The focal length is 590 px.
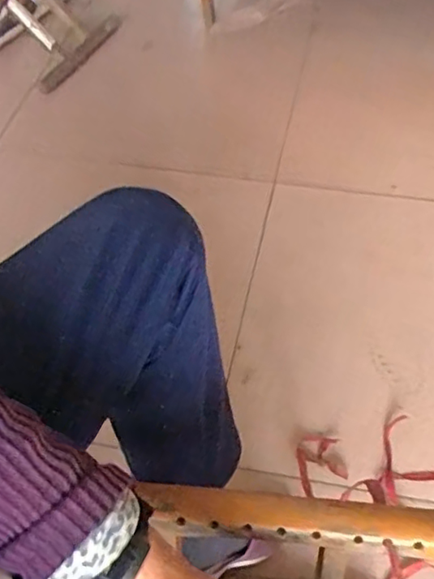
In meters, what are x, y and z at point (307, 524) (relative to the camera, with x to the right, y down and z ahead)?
(0.071, 0.185, 0.444)

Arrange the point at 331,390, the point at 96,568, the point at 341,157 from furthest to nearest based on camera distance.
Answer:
the point at 341,157
the point at 331,390
the point at 96,568

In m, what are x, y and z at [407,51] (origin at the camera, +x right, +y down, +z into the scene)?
(0.425, -0.524, 1.335)

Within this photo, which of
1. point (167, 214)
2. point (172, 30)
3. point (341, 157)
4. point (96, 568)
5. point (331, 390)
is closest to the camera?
point (96, 568)

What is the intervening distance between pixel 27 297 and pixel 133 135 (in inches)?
37.81

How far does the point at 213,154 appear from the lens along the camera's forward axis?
1.325m

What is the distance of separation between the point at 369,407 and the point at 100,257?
0.534 meters

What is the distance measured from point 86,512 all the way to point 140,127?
47.68 inches

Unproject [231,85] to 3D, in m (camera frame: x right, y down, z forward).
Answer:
(0.038, -0.494, 1.485)

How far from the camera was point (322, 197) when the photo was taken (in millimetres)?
1120

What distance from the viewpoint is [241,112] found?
1423 mm

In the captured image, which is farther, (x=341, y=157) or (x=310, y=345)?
(x=341, y=157)

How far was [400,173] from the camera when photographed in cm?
116.1

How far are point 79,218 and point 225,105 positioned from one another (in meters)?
1.046

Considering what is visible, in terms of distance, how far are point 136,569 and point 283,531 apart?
0.150m

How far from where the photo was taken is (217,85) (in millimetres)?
1498

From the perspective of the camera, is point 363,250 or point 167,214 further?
point 363,250

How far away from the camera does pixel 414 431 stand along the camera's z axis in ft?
2.751

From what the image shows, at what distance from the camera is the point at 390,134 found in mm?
1227

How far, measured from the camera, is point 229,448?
2.142 feet

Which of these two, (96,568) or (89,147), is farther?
(89,147)

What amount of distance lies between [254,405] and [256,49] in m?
0.986

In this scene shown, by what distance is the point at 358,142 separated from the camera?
1.242 metres
